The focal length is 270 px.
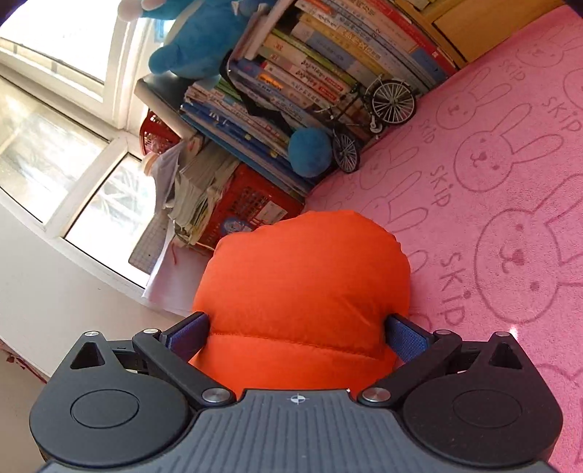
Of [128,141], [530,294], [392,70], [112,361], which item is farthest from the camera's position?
[128,141]

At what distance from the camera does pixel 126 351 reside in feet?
0.244

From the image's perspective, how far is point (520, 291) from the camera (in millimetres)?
114

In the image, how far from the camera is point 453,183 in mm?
201

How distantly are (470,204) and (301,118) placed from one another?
307 mm

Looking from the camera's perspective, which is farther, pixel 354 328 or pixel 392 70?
pixel 392 70

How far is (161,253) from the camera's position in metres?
0.683

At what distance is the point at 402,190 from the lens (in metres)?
0.261

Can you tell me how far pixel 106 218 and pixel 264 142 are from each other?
55.9cm

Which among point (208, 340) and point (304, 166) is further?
point (304, 166)

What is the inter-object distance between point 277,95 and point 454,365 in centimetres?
41.7

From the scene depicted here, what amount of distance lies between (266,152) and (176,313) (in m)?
0.468

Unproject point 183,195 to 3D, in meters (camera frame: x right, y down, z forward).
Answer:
(-0.223, -0.106, 0.491)

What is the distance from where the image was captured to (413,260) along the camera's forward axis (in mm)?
203

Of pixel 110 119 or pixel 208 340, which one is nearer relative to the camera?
pixel 208 340

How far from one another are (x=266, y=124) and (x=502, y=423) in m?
0.453

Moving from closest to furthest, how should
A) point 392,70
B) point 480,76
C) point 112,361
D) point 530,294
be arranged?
point 112,361, point 530,294, point 480,76, point 392,70

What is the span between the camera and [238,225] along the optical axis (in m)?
0.601

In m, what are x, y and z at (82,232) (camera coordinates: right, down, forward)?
(-0.610, -0.051, 0.593)

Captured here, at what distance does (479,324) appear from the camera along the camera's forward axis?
129 millimetres

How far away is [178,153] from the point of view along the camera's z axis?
1.490 feet

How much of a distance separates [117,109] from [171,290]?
1.910 ft

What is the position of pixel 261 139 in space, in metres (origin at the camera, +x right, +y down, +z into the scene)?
(-0.061, -0.183, 0.421)
